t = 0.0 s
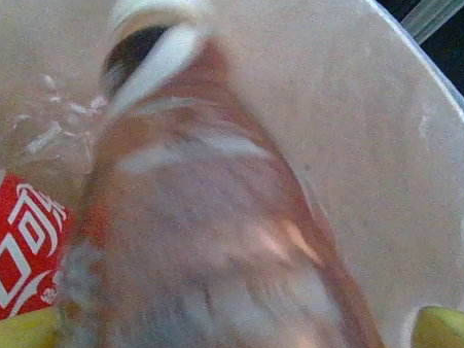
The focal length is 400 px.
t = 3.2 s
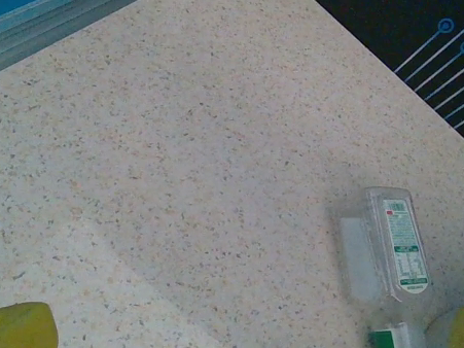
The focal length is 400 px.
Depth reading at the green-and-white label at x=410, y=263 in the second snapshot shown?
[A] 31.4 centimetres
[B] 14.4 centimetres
[A] 31.4 centimetres
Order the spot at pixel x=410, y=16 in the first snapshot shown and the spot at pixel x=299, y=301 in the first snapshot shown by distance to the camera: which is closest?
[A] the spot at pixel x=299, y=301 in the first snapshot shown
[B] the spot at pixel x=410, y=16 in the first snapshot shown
[A] the spot at pixel x=299, y=301 in the first snapshot shown
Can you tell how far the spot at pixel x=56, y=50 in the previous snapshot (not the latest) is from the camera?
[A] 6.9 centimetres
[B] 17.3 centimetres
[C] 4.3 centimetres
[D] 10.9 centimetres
[B] 17.3 centimetres
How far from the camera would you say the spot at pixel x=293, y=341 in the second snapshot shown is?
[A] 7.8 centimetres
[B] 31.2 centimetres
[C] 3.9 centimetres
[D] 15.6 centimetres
[B] 31.2 centimetres
